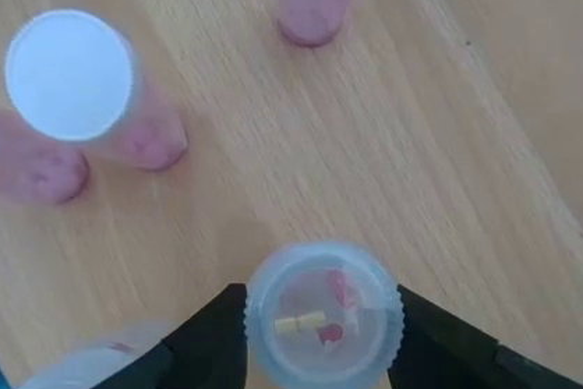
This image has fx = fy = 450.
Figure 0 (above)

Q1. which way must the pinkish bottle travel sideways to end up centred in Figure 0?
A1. right

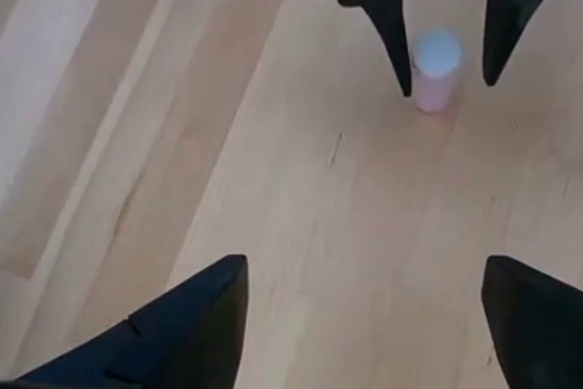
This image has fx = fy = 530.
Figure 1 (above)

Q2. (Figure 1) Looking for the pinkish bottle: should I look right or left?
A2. right

